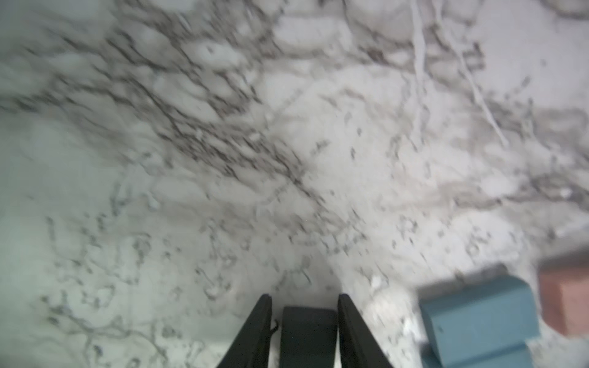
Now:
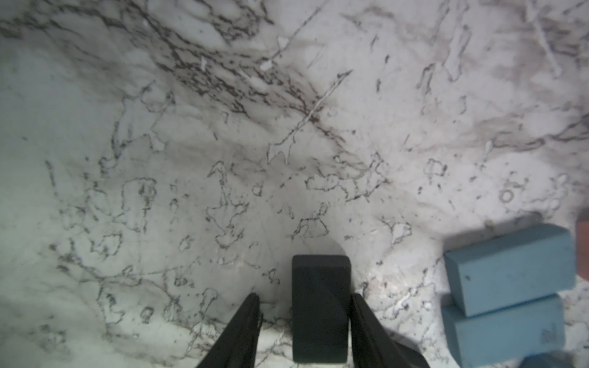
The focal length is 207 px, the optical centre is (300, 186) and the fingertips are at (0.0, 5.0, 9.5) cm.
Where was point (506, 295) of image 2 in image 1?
[478, 345]
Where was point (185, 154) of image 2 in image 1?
[179, 211]
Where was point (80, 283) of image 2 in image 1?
[68, 335]
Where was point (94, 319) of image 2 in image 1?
out of view
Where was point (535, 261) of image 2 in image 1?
[501, 313]
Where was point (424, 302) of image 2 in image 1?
[404, 351]
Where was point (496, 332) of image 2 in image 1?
out of view
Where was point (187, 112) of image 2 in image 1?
[183, 175]
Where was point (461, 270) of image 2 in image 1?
[434, 322]
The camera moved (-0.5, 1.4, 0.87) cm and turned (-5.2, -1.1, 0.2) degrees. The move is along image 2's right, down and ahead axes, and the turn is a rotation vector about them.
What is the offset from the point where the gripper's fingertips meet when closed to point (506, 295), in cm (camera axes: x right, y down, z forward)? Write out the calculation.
In image 1: (478, 345)
Lens distortion: small
Corrected for the turn = (478, 345) rotated by (5.2, 1.1, -0.2) degrees = (474, 319)
Shift in x = 474 − 506 = -32 px
Pixels from centre = 474 − 300 = 174 px
Depth = (focal length × move right − pixels from centre × move ahead) / shift = (207 × (-0.5) − 174 × 0.87) / (-32) = (-103.5 − 151.38) / (-32) = -254.88 / (-32) = 8.0 cm
Right of the camera ≈ 7.9 cm
Down from the camera ≈ 3.9 cm
Offset = (right, down, depth) − fingertips = (7.9, 3.9, 8.0) − (0.0, 5.0, 9.5) = (7.9, -1.1, -1.5) cm
Between the fingers? no
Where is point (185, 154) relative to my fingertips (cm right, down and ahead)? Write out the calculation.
In image 1: (179, 211)
Lens distortion: small
Corrected for the turn = (179, 211) rotated by (5.2, 1.1, -0.2) degrees = (185, 192)
Shift in y = 192 − 154 = 38 px
Pixels from centre = 192 − 186 = 6 px
Depth = (focal length × move down − pixels from centre × move ahead) / shift = (207 × 1.4 − 6 × 0.87) / 38 = (289.8 − 5.22) / 38 = 284.58 / 38 = 7.5 cm
Right of the camera = (x − centre x) × depth / focal length = (185 − 300) × 7.5 / 207 = -4.2 cm
Down from the camera = (y − centre y) × depth / focal length = (154 − 186) × 7.5 / 207 = -1.2 cm
Offset = (right, down, depth) − fingertips = (-4.2, -1.2, 7.5) − (0.0, 5.0, 9.5) = (-4.2, -6.2, -2.0) cm
Between the fingers? no
